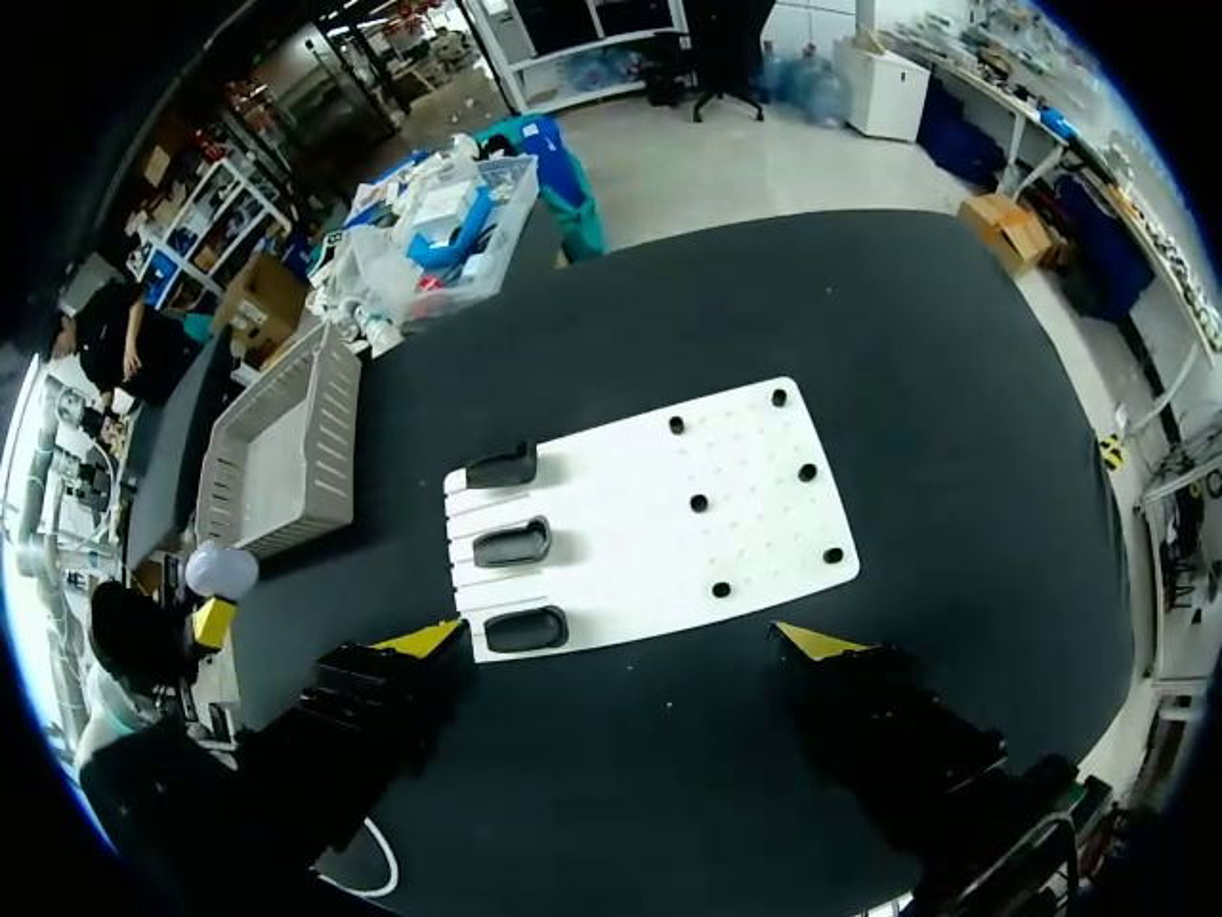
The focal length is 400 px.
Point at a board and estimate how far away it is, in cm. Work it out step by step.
Location: (650, 516)
Endpoints: (612, 423), (671, 631)
Size in pixels = √((671 − 612)² + (631 − 423)²) = 216 px
Real size ≈ 15.9 cm
Distance = focal length × real size / size in pixels = 400 × 15.9 / 216 = 29.4 cm
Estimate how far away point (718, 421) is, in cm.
29.0
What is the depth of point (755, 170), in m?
1.42
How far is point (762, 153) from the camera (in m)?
1.46
